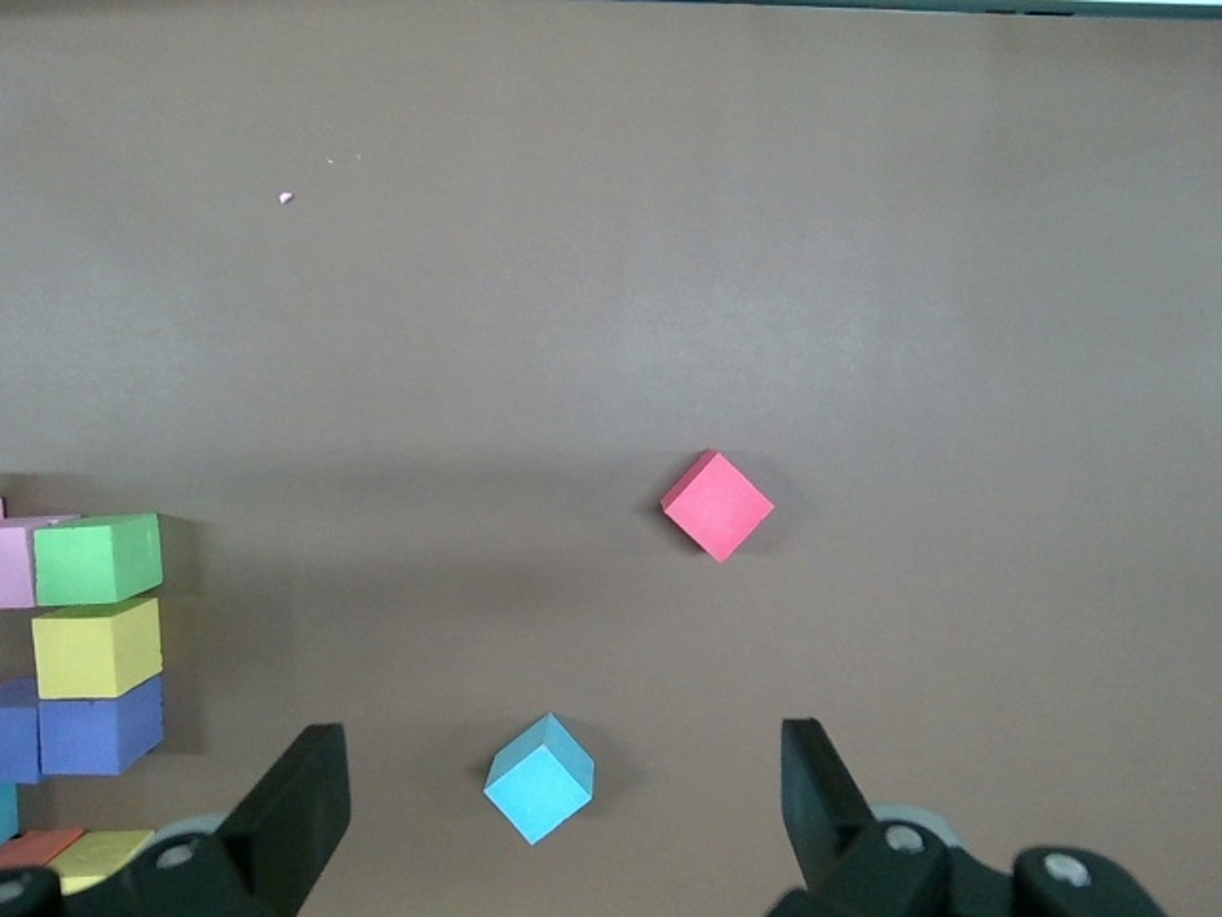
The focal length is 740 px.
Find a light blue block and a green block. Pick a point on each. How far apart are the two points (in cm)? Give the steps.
Light blue block: pixel (541, 778), depth: about 56.4 cm
Green block: pixel (104, 558), depth: about 54.1 cm
Difference across the image: about 36.4 cm
Depth difference = 56.4 - 54.1 = 2.3 cm
Distance = sqrt(difference across the image^2 + depth difference^2) = sqrt(36.4^2 + 2.3^2) = 36.5 cm
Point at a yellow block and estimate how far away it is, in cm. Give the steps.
Location: (96, 650)
Opposite edges: (94, 606), (103, 698)
Size in the image = sqrt((103 - 94)^2 + (698 - 606)^2) = 92 px
Physical size: about 6.9 cm
Depth = focal length * physical size / size in the image = 740 * 6.9 / 92 = 55.5 cm
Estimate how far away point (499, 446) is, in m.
0.604
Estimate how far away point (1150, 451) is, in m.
0.606
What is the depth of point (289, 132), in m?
0.583
